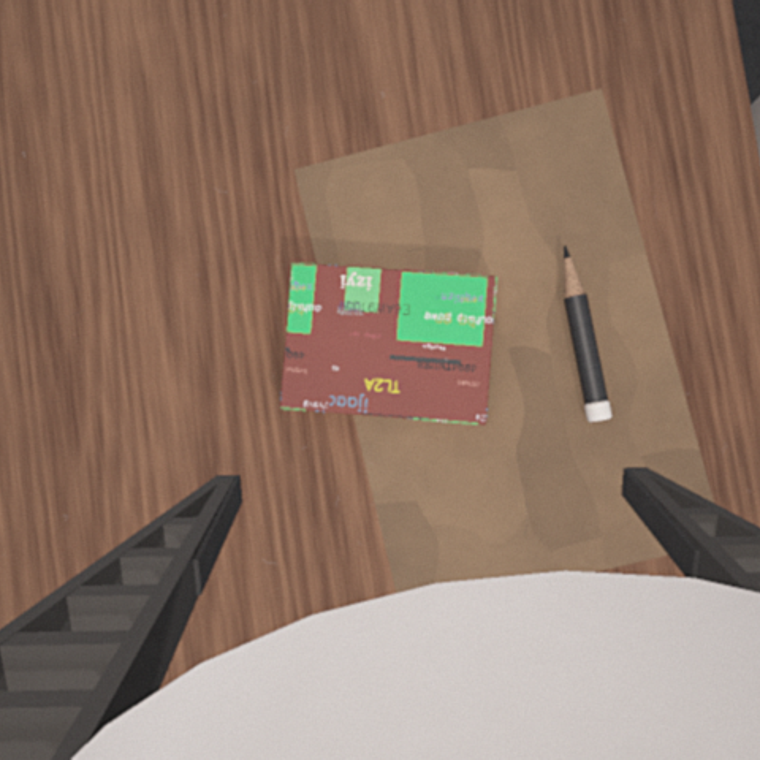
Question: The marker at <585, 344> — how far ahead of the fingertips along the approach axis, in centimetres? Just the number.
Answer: 27.2

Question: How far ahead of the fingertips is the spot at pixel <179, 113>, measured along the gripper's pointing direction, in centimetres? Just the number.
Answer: 35.5

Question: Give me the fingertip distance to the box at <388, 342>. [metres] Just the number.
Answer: 0.277

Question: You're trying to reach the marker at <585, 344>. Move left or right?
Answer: right

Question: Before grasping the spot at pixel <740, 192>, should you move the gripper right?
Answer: Yes.

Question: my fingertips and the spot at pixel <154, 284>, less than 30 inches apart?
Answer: Yes.

